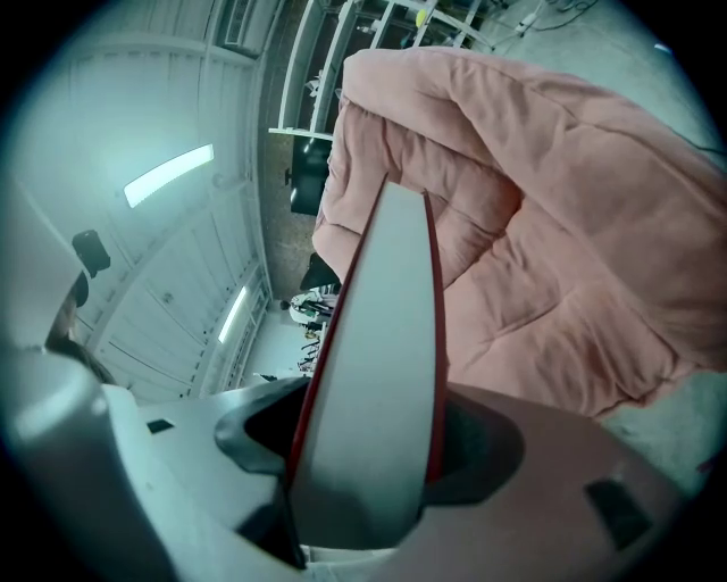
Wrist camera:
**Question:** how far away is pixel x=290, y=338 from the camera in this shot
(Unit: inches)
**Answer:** Pixel x=290, y=338 sits about 172.0 in away.

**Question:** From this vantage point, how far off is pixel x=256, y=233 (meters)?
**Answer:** About 3.223 m.

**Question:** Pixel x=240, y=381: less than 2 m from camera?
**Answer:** No.

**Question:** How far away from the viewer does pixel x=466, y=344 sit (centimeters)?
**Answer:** 34.5 cm or so.

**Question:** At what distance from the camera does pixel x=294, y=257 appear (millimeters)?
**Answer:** Pixel x=294, y=257 sits about 3727 mm away.

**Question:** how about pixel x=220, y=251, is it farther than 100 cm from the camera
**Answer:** Yes.

